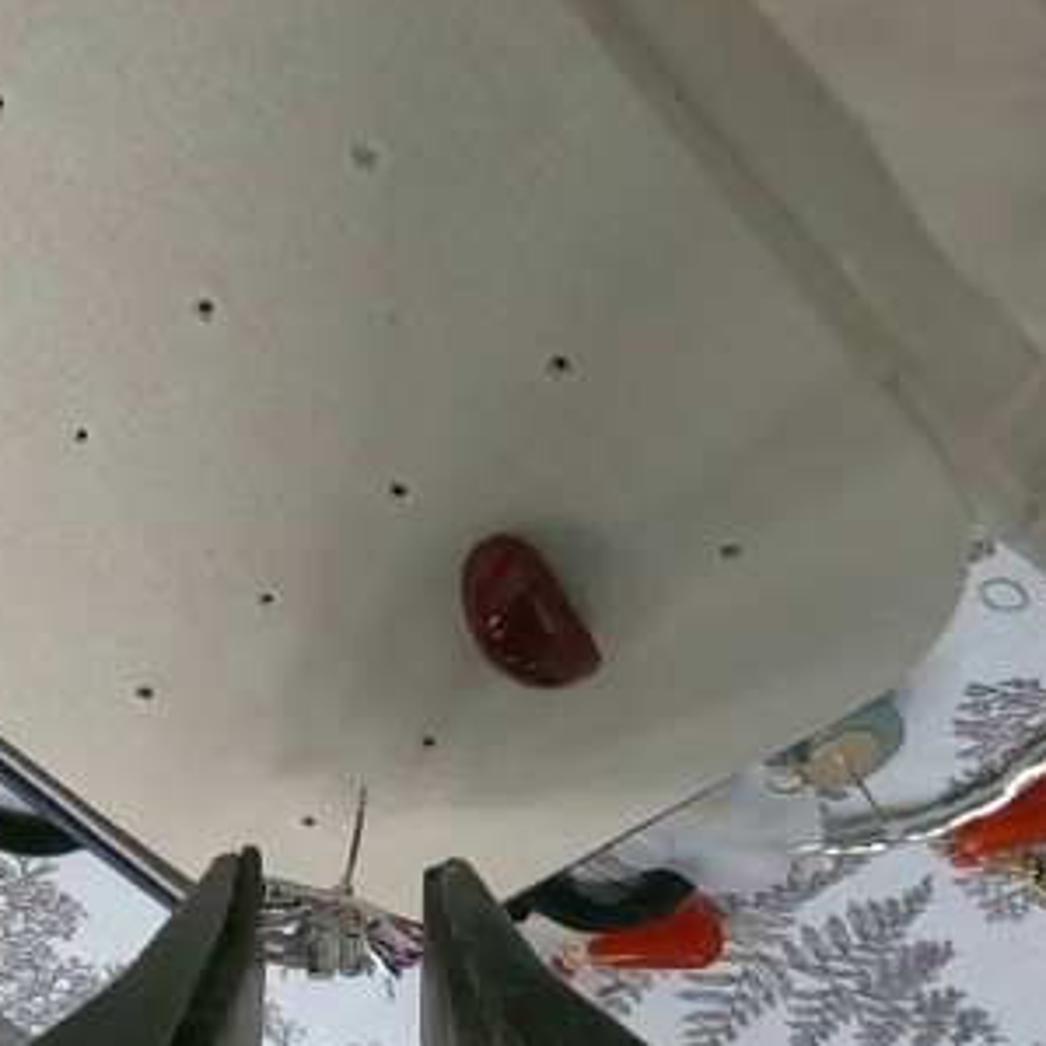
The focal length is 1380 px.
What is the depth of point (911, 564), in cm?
13.1
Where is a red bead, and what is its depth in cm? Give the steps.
Position in the image: (523, 617)
Edge pixels: (479, 547), (560, 682)
Size in pixels = √((560 − 479)² + (682 − 547)²) = 157 px
True size ≈ 1.6 cm
Distance from the camera = focal length × true size / size in pixels = 1380 × 1.6 / 157 = 14.1 cm
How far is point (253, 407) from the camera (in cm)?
13.3
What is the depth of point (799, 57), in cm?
10.9
